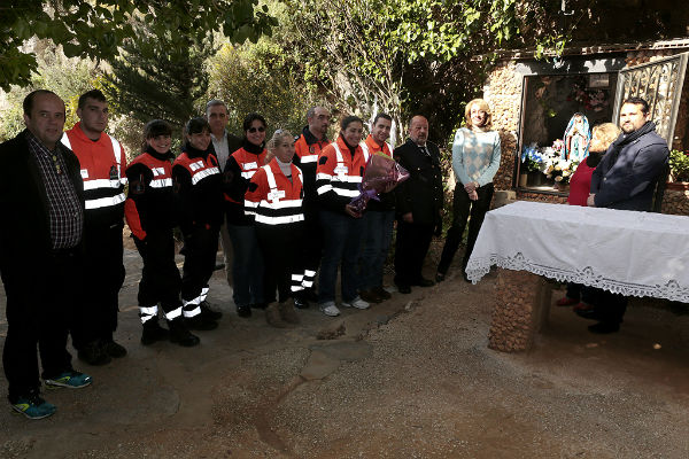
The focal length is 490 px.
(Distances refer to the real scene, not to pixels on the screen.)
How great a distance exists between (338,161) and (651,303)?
394 centimetres

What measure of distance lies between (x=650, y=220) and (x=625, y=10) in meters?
7.23

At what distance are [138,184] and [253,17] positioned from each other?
1.61 meters

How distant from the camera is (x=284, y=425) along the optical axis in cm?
325

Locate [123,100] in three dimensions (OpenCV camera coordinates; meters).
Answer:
(-6.27, -3.67, 13.79)

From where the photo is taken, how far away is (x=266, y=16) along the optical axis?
146 inches

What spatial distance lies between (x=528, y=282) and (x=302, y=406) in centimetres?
218

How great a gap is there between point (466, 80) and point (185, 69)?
24.7ft

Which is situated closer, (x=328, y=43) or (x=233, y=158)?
(x=233, y=158)

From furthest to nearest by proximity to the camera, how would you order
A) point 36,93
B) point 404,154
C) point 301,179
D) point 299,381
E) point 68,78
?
point 68,78 → point 404,154 → point 301,179 → point 299,381 → point 36,93

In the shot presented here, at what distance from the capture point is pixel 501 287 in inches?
170

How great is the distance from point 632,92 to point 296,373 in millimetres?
6696

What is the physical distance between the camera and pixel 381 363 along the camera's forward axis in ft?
13.5

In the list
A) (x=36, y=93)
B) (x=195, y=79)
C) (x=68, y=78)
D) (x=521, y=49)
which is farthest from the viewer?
(x=68, y=78)

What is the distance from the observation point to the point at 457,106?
11055mm

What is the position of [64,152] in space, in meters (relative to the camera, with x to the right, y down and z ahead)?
(-2.02, -0.56, 3.51)

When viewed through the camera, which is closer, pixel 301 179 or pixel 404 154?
pixel 301 179

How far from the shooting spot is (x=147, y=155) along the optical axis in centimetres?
413

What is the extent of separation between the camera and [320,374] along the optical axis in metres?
3.91

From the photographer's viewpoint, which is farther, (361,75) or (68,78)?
(68,78)

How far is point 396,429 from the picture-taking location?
318 cm

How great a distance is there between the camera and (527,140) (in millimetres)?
10094

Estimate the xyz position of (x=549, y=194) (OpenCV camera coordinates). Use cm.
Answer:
(371, -63, 880)
